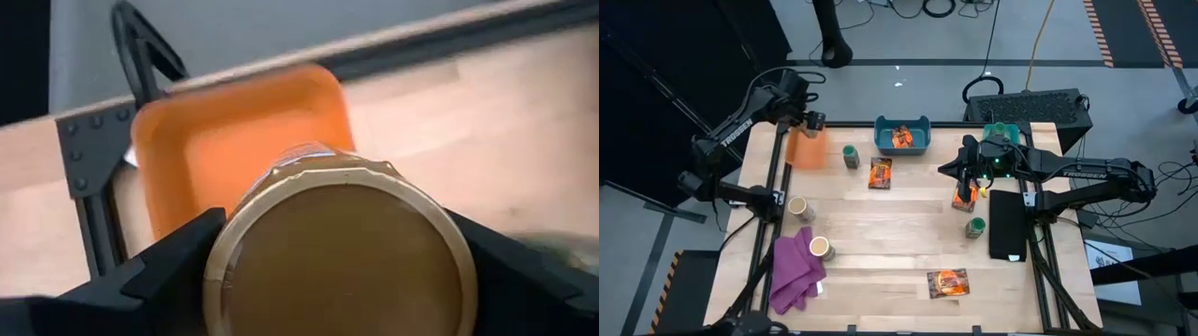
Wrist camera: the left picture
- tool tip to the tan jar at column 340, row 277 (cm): 3.0
